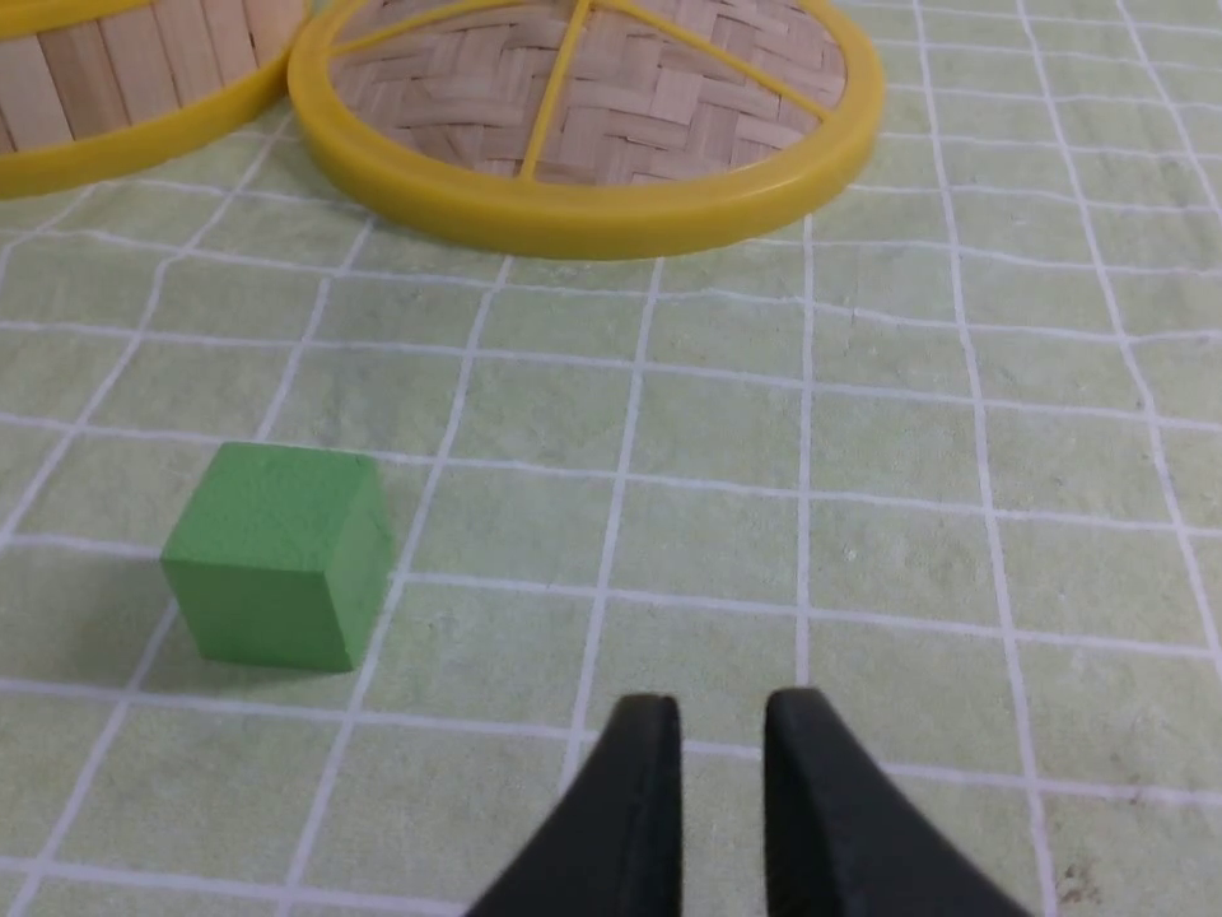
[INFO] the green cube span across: 52 millimeters
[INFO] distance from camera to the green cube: 234 millimeters
